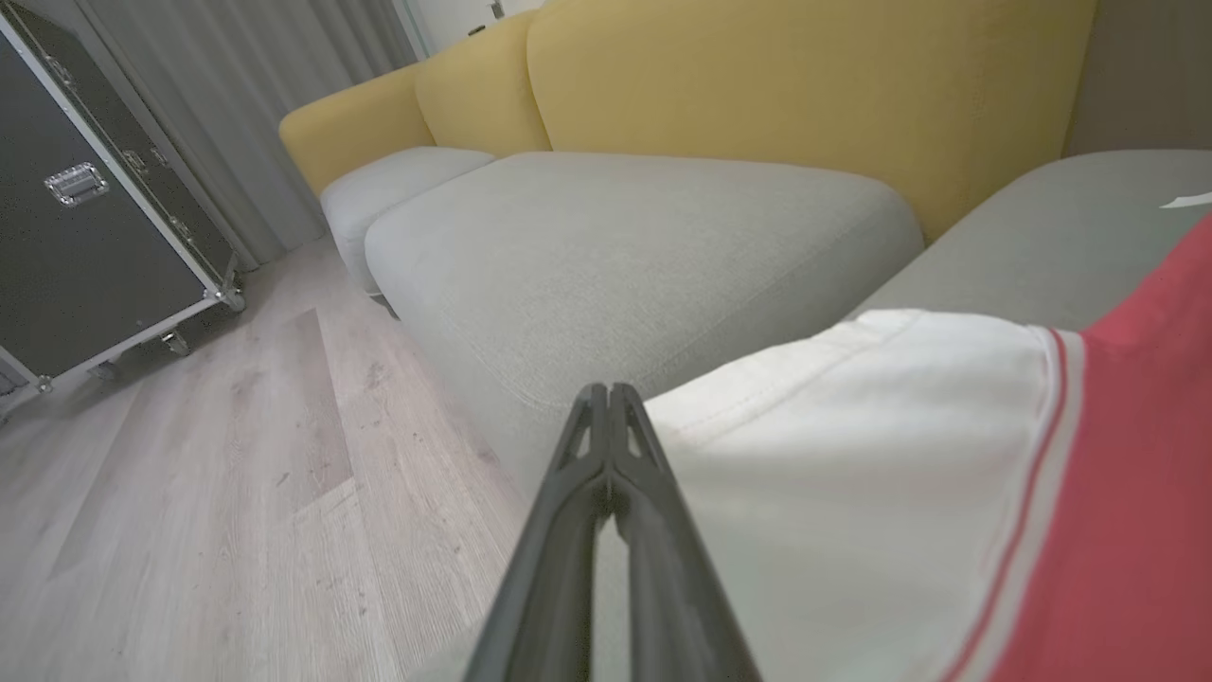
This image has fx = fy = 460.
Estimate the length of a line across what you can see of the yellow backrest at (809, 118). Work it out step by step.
True span ~ 111.3 cm
Endpoints: (542, 118), (1068, 118)
Span in the image = 1068 - 542 = 526 px
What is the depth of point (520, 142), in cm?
145.9
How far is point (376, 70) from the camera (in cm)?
270.8
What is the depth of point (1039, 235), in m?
0.349
